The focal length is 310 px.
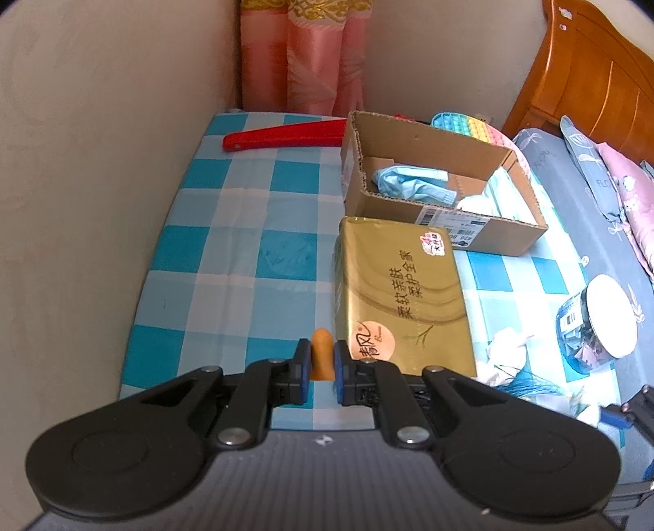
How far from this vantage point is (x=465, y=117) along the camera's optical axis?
19.06 inches

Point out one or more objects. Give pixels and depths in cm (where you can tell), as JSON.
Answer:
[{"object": "gold tissue pack", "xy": [403, 296], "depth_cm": 20.8}, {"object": "open cardboard box", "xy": [433, 180], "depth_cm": 29.5}, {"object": "bed", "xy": [593, 213]}, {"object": "rainbow silicone mat", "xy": [470, 127], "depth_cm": 46.7}, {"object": "red fan", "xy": [286, 139], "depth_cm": 37.2}]

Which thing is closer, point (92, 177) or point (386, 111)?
point (92, 177)

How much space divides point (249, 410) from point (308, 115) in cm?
45.0

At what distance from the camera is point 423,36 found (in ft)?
2.55

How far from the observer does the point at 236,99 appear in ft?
1.70

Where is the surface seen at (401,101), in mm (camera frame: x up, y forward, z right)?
(677, 1024, 303)

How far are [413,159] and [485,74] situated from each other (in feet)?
3.10

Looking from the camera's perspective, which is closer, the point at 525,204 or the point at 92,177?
the point at 92,177

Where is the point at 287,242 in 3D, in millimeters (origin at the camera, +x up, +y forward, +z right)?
(32, 298, -36)

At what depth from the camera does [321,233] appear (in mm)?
309

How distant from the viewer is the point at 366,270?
217 mm

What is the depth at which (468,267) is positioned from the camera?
12.16 inches

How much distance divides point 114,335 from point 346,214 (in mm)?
256

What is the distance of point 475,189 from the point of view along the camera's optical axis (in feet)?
1.22

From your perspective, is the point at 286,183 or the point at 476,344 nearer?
the point at 476,344

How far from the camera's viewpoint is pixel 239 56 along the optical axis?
468mm

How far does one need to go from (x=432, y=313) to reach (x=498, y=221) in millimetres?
144
